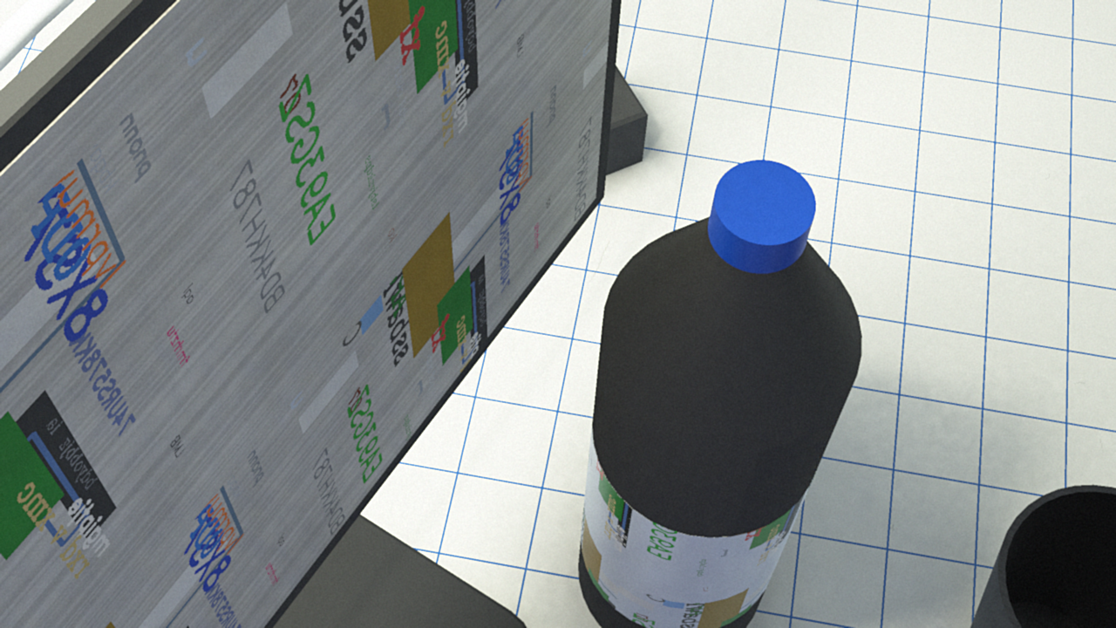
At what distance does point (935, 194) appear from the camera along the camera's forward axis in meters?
0.821

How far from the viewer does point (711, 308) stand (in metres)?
0.463

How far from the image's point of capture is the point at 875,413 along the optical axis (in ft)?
2.475

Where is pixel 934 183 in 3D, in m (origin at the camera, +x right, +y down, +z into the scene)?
(0.205, -0.071, 0.824)

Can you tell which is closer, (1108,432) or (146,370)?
(146,370)

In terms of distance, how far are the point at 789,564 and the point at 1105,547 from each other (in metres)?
0.142

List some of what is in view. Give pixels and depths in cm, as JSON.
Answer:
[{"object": "bottle", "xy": [712, 407], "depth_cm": 48.0}]

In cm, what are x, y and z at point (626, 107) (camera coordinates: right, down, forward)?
(3.6, -10.8, 78.8)

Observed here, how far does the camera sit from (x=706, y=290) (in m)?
0.462

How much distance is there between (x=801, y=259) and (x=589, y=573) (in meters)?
0.255

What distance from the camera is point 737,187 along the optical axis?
17.46 inches

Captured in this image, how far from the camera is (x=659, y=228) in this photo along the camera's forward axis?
80.6 cm

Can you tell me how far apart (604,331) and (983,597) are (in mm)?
248

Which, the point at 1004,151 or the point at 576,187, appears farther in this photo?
the point at 1004,151

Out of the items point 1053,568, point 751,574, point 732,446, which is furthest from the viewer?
point 1053,568

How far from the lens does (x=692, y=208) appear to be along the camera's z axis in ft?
2.666

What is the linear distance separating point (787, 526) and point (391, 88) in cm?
25.0

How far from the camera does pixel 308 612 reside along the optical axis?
0.687m
